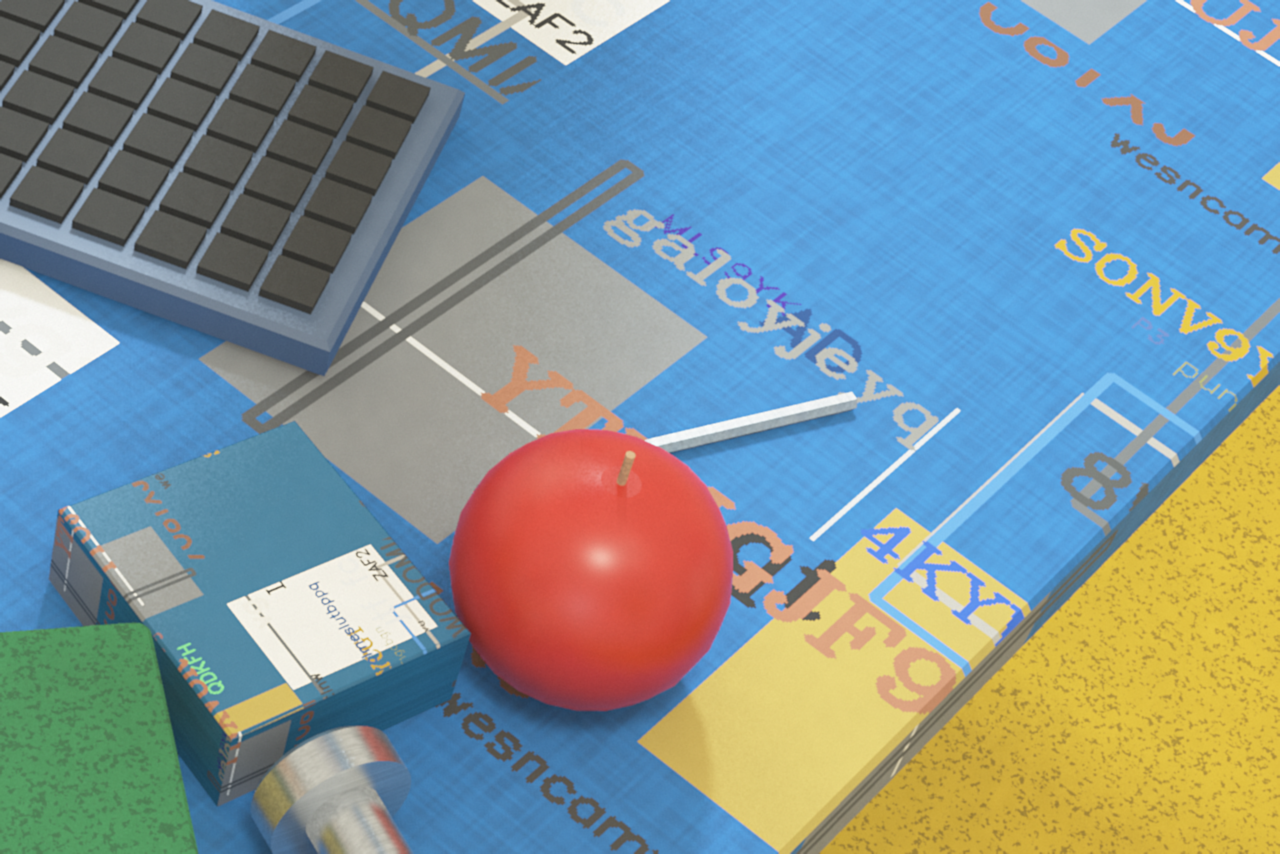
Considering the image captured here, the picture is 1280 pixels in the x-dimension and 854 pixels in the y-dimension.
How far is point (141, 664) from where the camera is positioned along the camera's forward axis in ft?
2.217

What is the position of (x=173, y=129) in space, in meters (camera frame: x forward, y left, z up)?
(0.843, 0.139, 0.089)

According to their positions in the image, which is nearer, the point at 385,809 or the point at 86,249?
the point at 385,809

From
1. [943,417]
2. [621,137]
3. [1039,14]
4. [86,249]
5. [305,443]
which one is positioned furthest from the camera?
[1039,14]

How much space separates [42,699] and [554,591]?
5.01 inches

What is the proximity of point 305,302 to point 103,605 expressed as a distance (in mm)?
128

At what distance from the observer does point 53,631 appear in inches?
26.63

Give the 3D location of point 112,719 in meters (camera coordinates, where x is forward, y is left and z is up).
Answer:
(0.663, 0.124, -0.069)

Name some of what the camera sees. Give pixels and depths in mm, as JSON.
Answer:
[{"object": "box", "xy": [260, 603], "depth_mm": 710}]

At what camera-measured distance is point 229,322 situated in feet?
2.636

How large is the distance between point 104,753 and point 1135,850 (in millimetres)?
1310

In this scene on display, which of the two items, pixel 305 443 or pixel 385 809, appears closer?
pixel 385 809

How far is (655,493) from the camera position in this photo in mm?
715

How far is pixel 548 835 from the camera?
718mm

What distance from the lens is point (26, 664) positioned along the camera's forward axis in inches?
26.29

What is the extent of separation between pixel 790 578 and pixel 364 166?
0.182 metres

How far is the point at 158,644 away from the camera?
695mm

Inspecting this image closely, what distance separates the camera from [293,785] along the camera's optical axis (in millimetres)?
670
